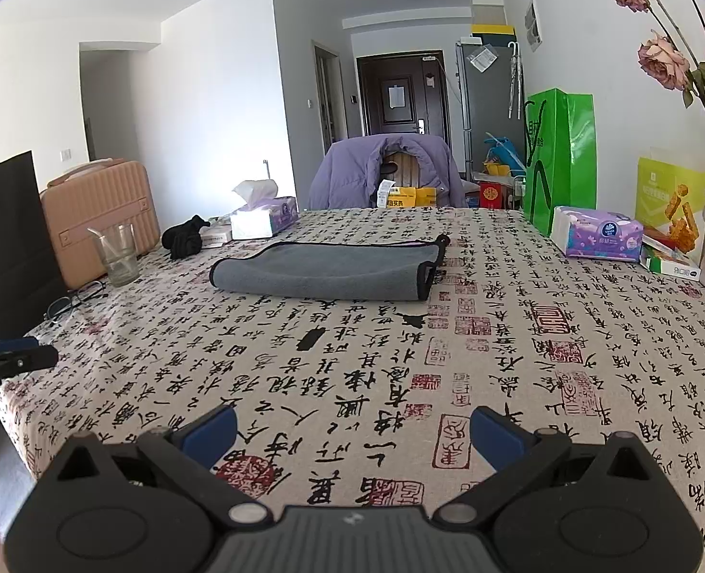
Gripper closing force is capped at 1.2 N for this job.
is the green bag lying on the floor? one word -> No
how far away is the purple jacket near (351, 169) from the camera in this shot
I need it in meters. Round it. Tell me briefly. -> Close to 1.3 metres.
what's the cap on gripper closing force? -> The closing force is capped at 1.2 N.
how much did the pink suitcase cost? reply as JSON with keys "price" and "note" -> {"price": null, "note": "can't tell the price from a photo"}
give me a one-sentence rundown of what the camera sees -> A robot gripper faces a table with a calligraphy-print tablecloth, a folded gray cloth in the middle, and assorted household items around the edges, with a dark door in the background.
